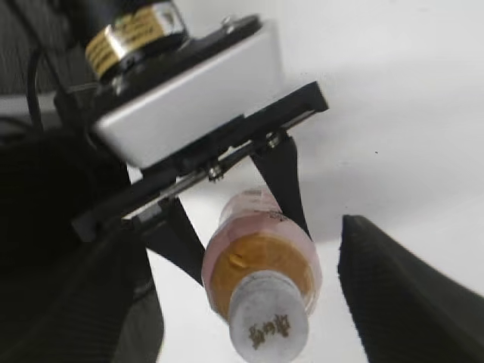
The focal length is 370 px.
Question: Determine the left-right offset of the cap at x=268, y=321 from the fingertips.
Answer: Right: 1.0 centimeters.

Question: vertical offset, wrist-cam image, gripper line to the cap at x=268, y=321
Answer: Down: 2.8 centimeters.

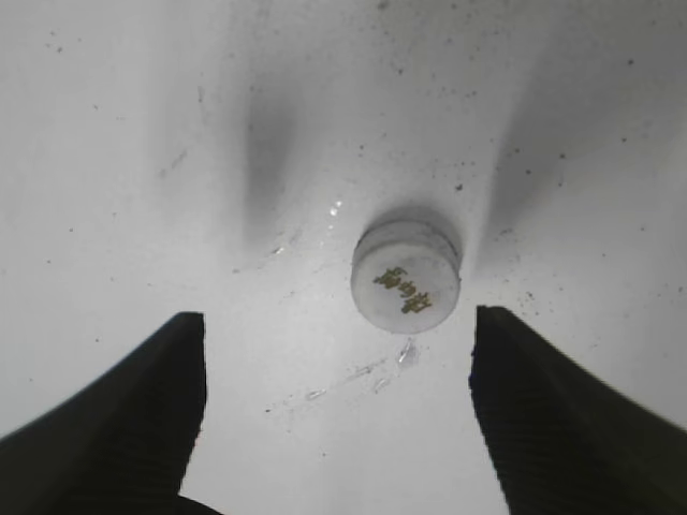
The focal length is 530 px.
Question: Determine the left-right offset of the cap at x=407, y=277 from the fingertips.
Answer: Right: 1.8 centimeters.

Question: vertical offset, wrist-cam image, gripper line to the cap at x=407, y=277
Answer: Up: 0.8 centimeters.

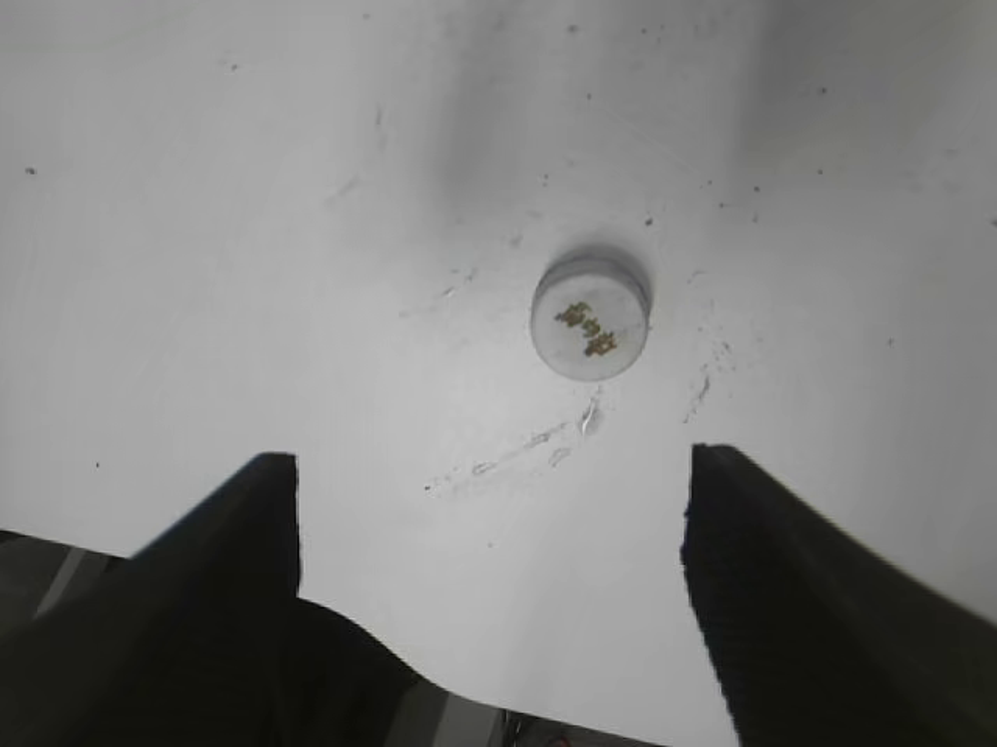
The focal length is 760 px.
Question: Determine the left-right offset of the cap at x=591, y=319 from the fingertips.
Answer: Right: 2.4 centimeters.

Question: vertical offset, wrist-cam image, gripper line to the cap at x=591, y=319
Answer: Up: 0.3 centimeters.

